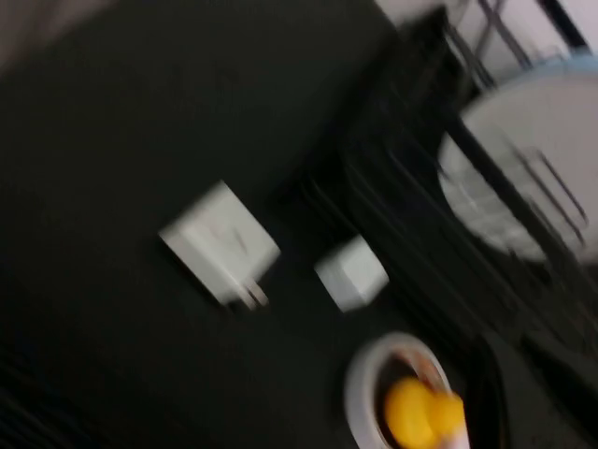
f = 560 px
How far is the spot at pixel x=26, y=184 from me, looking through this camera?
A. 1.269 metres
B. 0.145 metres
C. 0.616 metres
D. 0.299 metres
D
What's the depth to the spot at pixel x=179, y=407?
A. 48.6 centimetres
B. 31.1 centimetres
B
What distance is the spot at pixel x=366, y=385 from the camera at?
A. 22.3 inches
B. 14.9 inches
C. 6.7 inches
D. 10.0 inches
B
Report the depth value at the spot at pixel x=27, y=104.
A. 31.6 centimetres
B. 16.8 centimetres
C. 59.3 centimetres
A
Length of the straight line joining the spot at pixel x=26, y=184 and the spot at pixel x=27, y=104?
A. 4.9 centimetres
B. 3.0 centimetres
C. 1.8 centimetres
A
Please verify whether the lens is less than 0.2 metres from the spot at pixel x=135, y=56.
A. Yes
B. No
B
